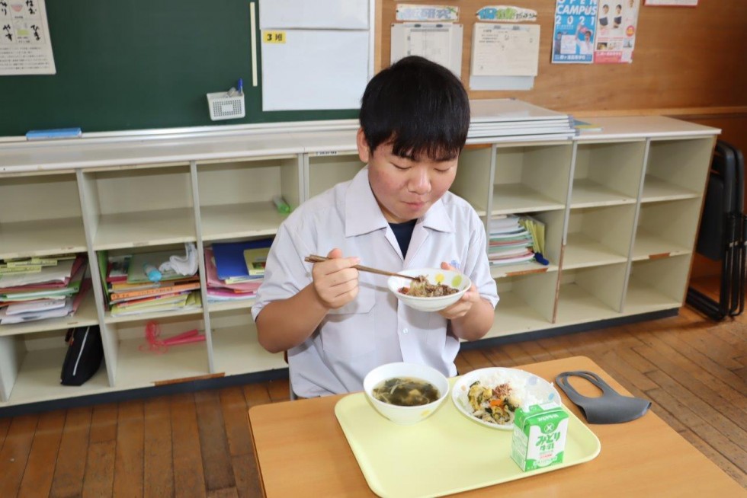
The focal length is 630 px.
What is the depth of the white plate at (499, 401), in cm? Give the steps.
Opposite edges: (451, 399), (561, 399)
True size ≈ 21.5 cm
Apparent size = 561 - 451 = 110 px
Depth = focal length * true size / apparent size = 630 * 21.5 / 110 = 123.1 cm
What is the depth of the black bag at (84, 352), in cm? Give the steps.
Opposite edges: (80, 326), (80, 386)
True size ≈ 23.6 cm
Apparent size = 386 - 326 = 60 px
Depth = focal length * true size / apparent size = 630 * 23.6 / 60 = 247.8 cm
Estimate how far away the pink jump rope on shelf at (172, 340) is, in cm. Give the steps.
Opposite edges: (144, 335), (205, 335)
True size ≈ 27.2 cm
Apparent size = 205 - 144 = 61 px
Depth = focal length * true size / apparent size = 630 * 27.2 / 61 = 280.9 cm
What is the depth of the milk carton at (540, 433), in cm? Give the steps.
Opposite edges: (539, 404), (539, 469)
True size ≈ 10.7 cm
Apparent size = 469 - 404 = 65 px
Depth = focal length * true size / apparent size = 630 * 10.7 / 65 = 103.7 cm
